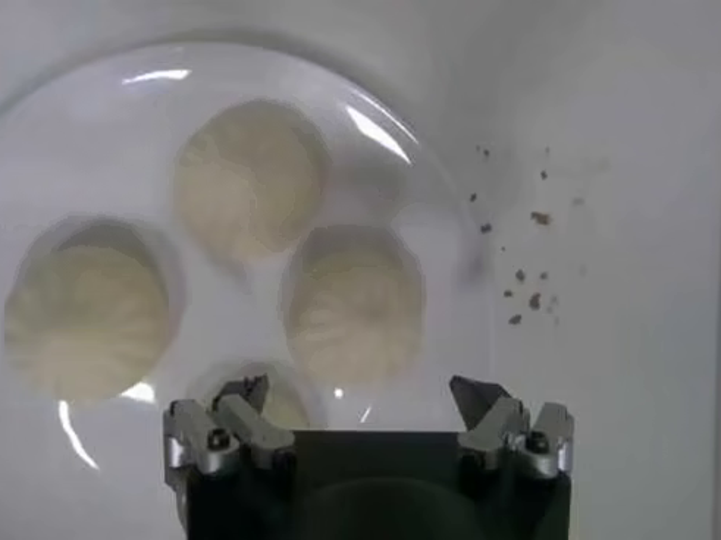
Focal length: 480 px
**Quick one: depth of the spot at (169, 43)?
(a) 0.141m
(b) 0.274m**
(b)

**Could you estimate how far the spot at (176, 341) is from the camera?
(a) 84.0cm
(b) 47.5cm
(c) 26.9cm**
(c)

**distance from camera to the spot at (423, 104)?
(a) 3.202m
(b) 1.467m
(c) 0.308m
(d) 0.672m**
(c)

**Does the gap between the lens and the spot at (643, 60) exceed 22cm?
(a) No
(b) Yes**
(b)

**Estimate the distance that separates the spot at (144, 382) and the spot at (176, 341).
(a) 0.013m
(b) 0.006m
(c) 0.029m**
(c)

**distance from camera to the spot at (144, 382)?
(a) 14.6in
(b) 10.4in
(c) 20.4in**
(b)

